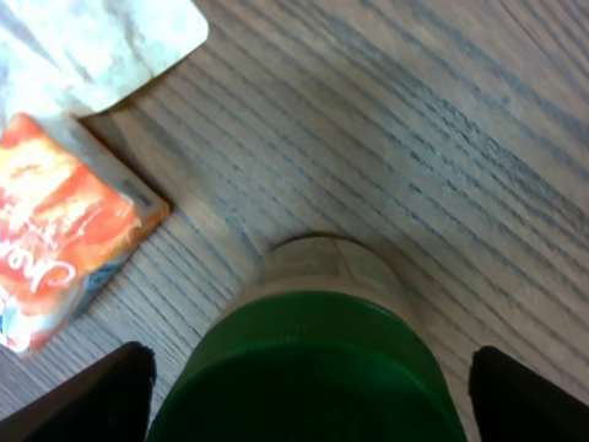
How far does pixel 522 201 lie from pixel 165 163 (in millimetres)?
135

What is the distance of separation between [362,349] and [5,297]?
0.127m

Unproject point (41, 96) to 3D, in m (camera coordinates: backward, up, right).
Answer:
(-0.139, 0.042, -0.085)

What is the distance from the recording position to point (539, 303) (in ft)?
0.486

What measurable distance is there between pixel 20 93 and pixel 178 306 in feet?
0.305

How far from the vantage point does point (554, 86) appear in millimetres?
135

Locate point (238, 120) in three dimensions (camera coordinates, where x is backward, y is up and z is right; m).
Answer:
(-0.149, 0.037, -0.020)

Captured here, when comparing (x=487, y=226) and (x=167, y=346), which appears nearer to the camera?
(x=487, y=226)

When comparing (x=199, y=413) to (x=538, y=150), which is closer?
(x=199, y=413)

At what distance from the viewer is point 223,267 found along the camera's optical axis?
0.159 meters

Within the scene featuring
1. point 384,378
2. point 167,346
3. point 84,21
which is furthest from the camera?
point 167,346

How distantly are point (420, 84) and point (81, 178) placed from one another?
0.117 meters

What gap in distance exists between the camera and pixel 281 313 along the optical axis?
0.273ft

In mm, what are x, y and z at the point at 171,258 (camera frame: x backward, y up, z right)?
(-161, -15, -48)

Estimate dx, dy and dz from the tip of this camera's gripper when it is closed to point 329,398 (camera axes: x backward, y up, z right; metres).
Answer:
(0.022, 0.002, 0.000)

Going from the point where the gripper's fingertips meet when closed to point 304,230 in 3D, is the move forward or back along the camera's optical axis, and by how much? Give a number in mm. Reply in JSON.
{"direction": "forward", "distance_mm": 59}

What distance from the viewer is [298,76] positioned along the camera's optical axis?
0.472 feet

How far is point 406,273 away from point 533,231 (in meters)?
0.050

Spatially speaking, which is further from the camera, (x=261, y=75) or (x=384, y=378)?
(x=261, y=75)

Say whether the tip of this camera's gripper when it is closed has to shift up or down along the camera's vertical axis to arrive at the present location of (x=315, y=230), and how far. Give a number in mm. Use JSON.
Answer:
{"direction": "up", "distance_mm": 31}

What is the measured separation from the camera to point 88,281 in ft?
0.464

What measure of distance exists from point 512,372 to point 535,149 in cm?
9.7

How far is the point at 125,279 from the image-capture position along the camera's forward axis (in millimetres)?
165

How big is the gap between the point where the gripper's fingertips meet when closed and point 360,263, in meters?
0.046

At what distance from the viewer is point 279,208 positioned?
15.3 cm

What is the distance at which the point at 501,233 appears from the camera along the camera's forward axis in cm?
14.5

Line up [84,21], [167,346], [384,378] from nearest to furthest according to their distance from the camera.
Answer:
[384,378], [84,21], [167,346]
